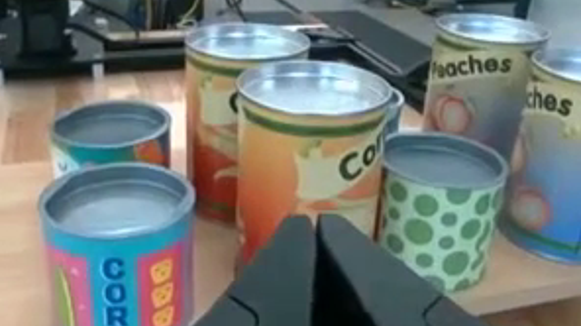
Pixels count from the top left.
how about the surface at <422, 163>, is it farther than 20 cm from the camera
Answer:
yes
how about the surface at <393, 191>, is it farther than 20 cm from the camera
Answer:
yes
how about the surface at <566, 126>, is it farther than 19 cm from the camera
Answer:
yes
how about the surface at <234, 38>, is it farther than 27 cm from the camera
Answer:
yes
how about the surface at <303, 287>, is it farther than 10 cm from the camera
Answer:
no
